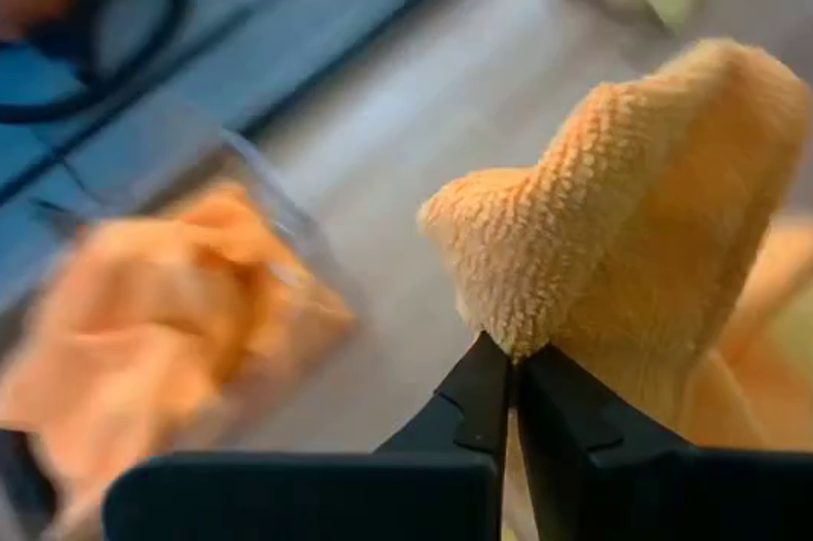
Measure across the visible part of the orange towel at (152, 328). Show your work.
Real span ≈ 20.2 cm
Opposite edges: (11, 428), (278, 240)
Apparent span = sqrt((278 - 11)^2 + (428 - 240)^2) = 327 px
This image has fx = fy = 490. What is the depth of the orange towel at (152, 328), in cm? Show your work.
Depth = focal length * real span / apparent span = 490 * 20.2 / 327 = 30.3 cm
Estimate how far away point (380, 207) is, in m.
0.38
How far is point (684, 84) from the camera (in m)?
0.10
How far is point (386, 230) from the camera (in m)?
0.37
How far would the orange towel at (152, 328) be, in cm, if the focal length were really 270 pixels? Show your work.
Depth = focal length * real span / apparent span = 270 * 20.2 / 327 = 16.7 cm
